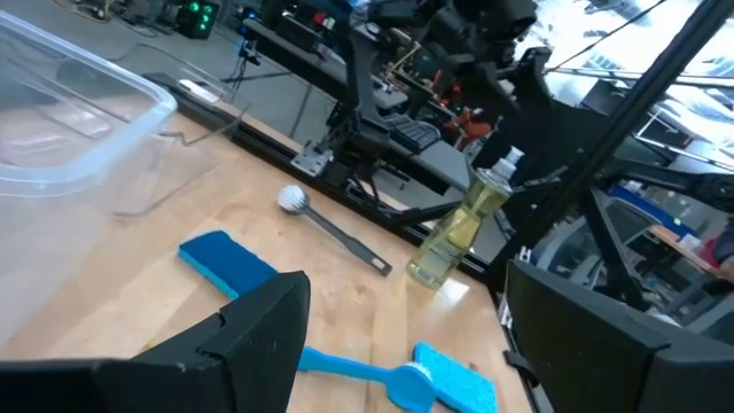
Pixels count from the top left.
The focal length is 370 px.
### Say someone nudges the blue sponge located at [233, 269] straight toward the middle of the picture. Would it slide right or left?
Right.

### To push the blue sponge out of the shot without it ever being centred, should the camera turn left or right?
Right.

